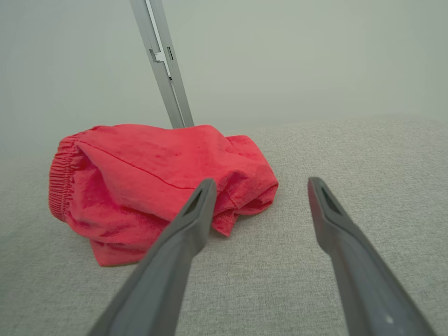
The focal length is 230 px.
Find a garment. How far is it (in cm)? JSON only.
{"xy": [150, 172], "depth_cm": 20.4}
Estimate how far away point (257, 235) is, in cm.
22.1
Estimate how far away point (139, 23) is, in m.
0.607
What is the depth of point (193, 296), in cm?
18.1
